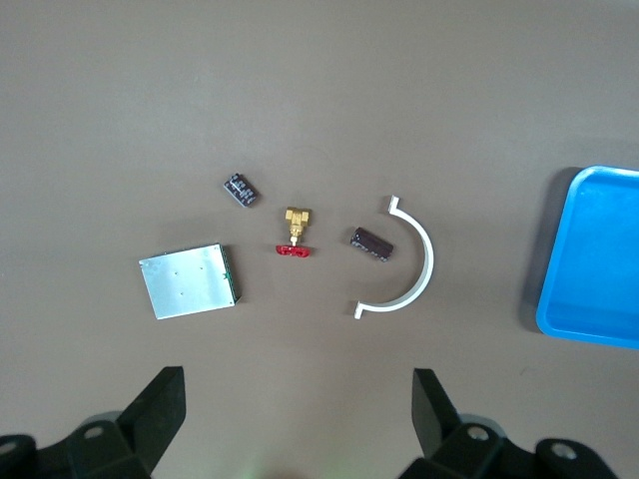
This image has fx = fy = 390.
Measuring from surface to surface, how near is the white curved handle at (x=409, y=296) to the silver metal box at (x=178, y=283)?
Roughly 183 mm
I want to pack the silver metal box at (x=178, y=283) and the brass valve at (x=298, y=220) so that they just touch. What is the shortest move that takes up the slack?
Roughly 101 mm
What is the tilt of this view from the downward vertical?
Roughly 11 degrees
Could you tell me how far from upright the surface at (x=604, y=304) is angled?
Roughly 90 degrees
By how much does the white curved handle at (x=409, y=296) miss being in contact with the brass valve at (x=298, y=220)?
Roughly 112 mm
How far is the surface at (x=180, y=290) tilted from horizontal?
Roughly 1 degree
